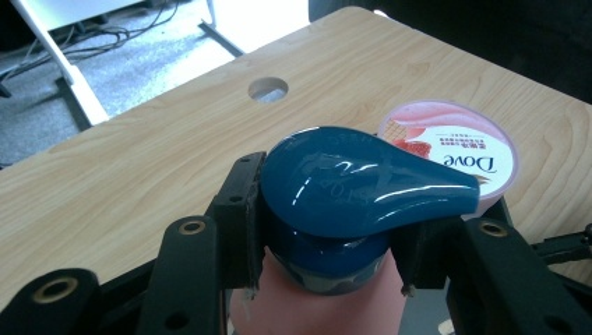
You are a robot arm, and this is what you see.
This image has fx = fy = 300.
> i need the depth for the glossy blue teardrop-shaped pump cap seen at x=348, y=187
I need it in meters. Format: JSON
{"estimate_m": 0.077}
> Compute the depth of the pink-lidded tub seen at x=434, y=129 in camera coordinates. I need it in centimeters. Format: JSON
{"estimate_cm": 22.2}
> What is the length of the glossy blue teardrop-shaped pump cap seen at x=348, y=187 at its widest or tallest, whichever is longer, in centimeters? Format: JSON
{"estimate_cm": 5.6}
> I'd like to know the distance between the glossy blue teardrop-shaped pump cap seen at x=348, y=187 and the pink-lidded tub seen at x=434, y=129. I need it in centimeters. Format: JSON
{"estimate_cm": 17.4}
